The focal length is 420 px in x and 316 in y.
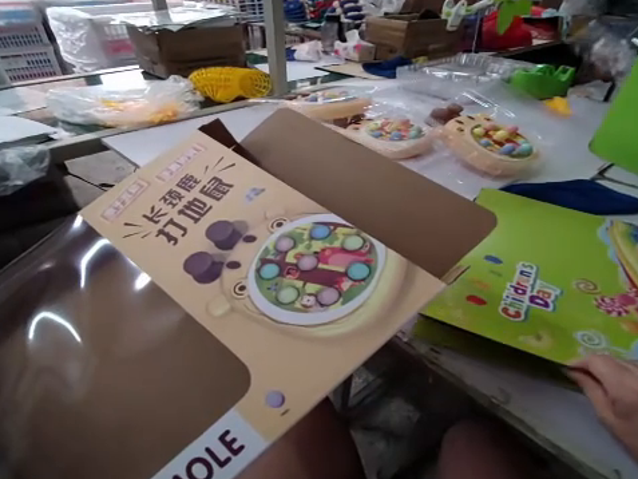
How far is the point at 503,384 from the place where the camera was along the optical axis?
0.428 meters

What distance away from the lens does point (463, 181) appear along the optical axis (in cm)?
70.4

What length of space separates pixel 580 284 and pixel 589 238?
12.4 cm

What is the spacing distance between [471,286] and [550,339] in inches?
4.18

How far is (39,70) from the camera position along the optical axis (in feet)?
10.528

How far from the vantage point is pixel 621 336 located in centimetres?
47.5

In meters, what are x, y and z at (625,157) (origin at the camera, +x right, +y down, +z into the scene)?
(0.565, -0.202, 0.755)

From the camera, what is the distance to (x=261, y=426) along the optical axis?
0.910 feet

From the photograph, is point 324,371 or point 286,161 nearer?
point 324,371

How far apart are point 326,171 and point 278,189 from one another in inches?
3.26

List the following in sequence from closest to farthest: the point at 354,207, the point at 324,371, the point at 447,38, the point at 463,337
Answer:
1. the point at 324,371
2. the point at 354,207
3. the point at 463,337
4. the point at 447,38

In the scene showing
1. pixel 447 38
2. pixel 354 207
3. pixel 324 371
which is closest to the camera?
pixel 324 371

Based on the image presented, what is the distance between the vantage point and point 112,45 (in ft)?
6.156

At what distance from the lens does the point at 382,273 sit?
0.288 m

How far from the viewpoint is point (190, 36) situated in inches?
46.83

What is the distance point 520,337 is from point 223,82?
1032mm

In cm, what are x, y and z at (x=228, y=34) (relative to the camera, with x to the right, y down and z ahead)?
(-28.7, -85.7, 121.6)

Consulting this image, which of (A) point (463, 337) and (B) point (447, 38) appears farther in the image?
(B) point (447, 38)

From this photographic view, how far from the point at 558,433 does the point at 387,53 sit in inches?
60.24

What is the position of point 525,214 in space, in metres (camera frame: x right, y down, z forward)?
(0.319, -0.054, 0.645)

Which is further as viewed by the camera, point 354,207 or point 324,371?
point 354,207

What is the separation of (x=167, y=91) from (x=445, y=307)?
87.9cm

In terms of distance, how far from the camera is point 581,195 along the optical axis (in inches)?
25.80
